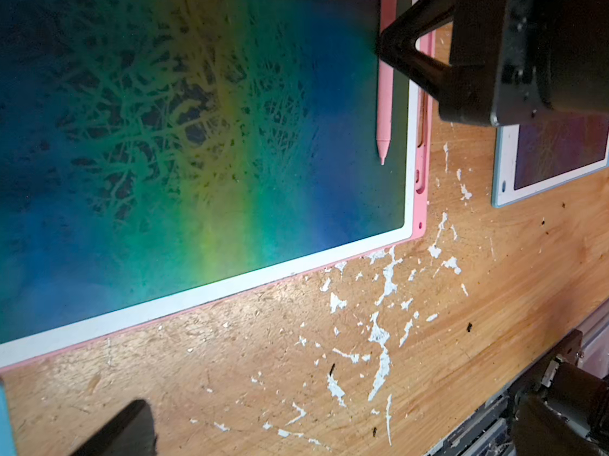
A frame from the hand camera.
In the end effector's own frame, reaching the tablet located at (x=93, y=77) takes a move of 3.7 inches to the left, 2.7 inches up and 3.4 inches forward.
